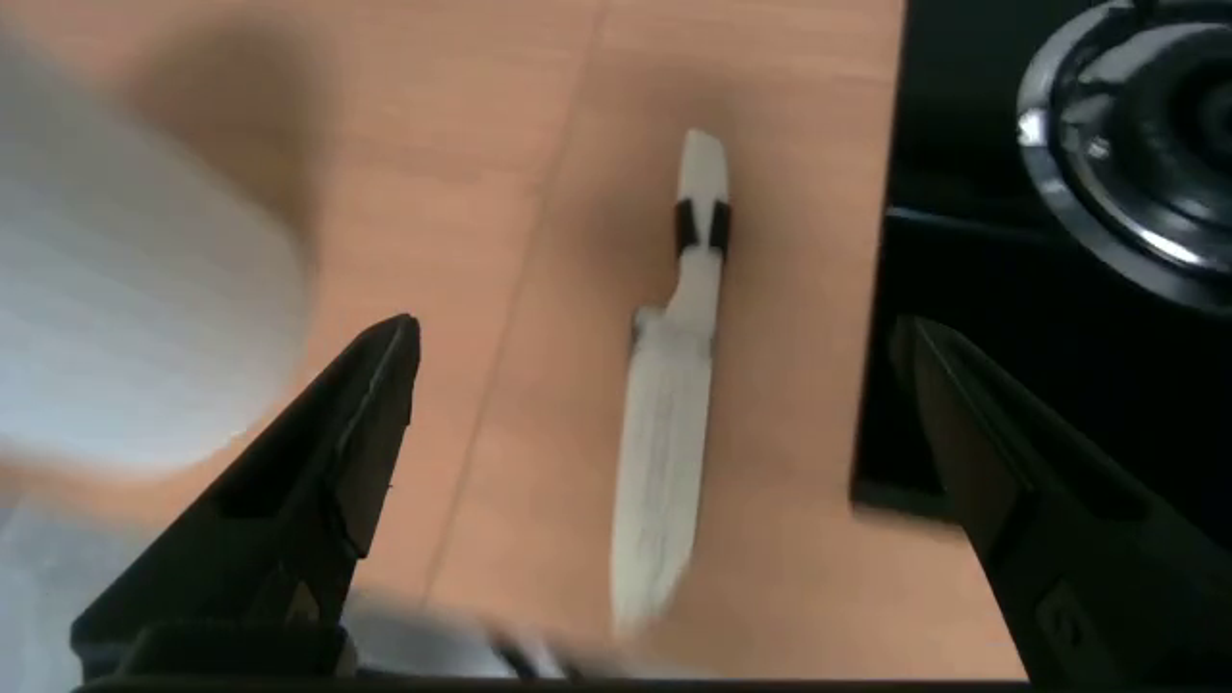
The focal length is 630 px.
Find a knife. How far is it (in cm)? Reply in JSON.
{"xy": [674, 330], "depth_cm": 32.8}
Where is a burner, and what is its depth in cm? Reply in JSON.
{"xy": [1123, 137], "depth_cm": 33.8}
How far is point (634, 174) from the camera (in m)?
0.375
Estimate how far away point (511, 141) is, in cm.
38.8
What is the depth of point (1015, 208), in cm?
34.9
